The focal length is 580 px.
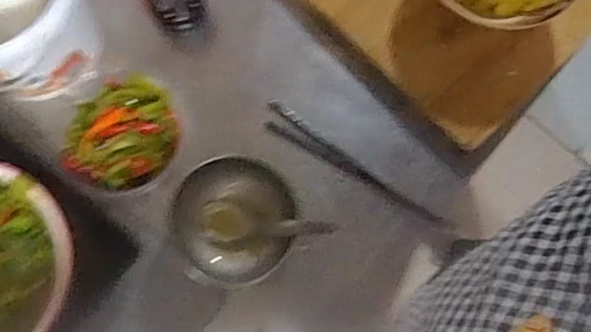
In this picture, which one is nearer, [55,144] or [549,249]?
[549,249]

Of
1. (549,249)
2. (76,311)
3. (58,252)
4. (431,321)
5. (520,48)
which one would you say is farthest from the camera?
(520,48)

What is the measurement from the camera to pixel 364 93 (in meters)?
0.659

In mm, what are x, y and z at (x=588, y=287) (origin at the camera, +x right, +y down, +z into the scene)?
(131, 54, 258)

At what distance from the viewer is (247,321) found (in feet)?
1.984

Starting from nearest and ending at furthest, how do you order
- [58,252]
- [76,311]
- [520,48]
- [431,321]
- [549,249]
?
[549,249] → [431,321] → [58,252] → [76,311] → [520,48]

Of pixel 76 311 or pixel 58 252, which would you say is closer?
pixel 58 252

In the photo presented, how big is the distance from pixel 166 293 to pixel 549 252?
406 mm

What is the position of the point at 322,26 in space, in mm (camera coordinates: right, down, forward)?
(31, -158, 668)

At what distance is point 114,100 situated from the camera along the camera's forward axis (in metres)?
0.600

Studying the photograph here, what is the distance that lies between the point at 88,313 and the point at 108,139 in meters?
0.174

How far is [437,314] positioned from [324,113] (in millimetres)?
356

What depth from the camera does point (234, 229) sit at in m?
0.605

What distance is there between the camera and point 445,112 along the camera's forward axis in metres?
0.647

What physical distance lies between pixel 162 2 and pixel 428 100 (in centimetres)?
30.6

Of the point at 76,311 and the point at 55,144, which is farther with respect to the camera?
the point at 55,144

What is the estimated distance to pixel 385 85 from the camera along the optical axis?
656 mm

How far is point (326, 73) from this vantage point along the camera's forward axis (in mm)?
664

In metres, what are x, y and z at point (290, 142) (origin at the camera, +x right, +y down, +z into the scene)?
(-0.005, -0.026, 0.653)

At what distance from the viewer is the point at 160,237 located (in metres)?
0.597

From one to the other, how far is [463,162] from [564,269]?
0.370m

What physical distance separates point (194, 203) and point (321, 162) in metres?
0.147

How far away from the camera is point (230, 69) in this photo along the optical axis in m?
0.666
